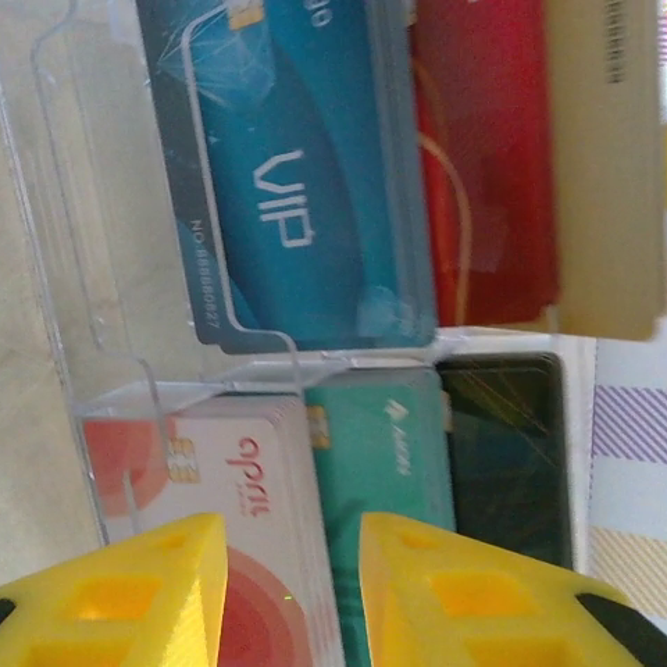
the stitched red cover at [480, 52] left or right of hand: right
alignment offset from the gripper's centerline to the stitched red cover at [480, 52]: right by 0.04 meters; up by 0.08 meters
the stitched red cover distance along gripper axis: 0.06 meters
